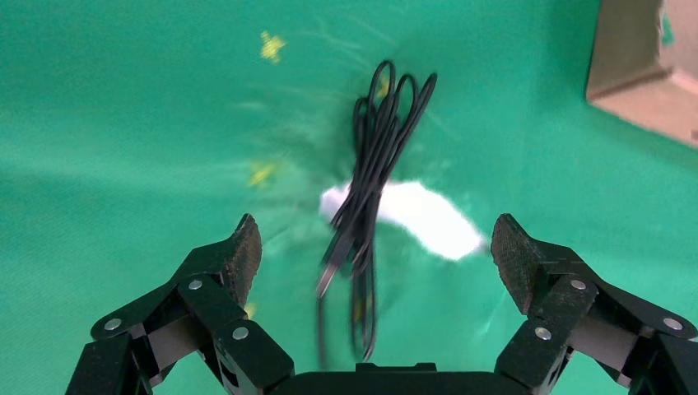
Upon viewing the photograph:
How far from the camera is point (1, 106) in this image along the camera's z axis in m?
0.166
